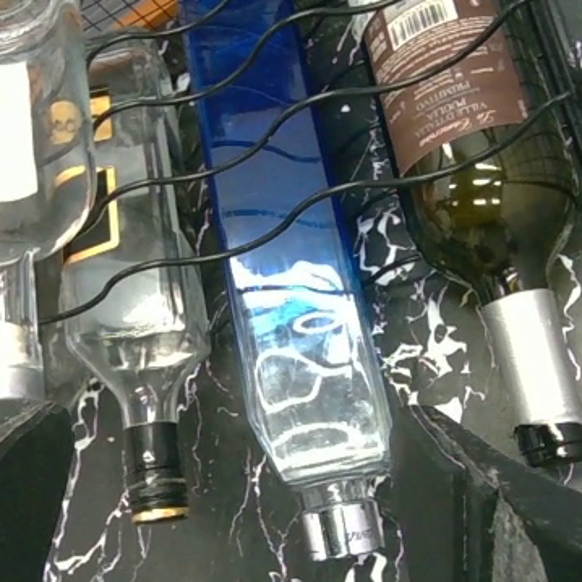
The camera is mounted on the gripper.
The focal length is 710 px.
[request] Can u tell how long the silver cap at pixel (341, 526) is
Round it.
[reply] 0.03 m
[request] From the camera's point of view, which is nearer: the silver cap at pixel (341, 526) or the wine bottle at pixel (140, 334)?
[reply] the silver cap
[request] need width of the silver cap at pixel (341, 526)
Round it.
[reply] 0.02 m
